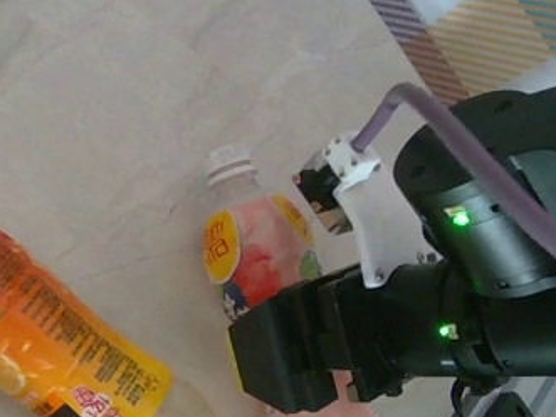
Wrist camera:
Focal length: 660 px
closest between pixel [299, 246] and the orange juice bottle at pixel [34, 367]:
the orange juice bottle at pixel [34, 367]
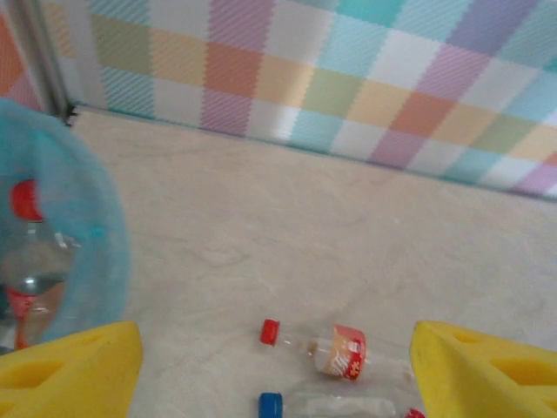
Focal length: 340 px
closest between pixel [546, 104] and the red-capped bottle at pixel [30, 261]:
the red-capped bottle at pixel [30, 261]
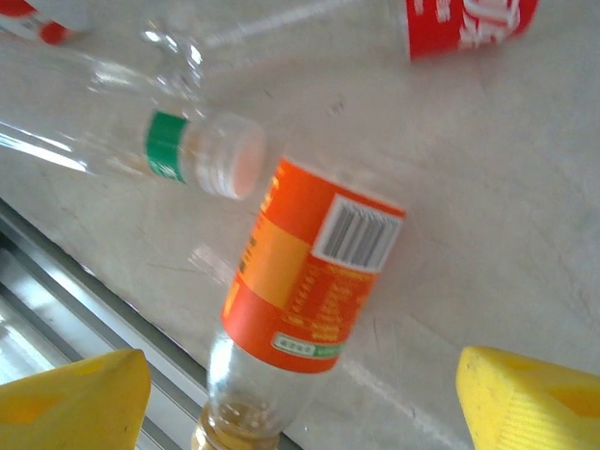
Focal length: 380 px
closest between the metal rail at pixel [49, 280] and the orange-labelled bottle at pixel [309, 271]:
the orange-labelled bottle
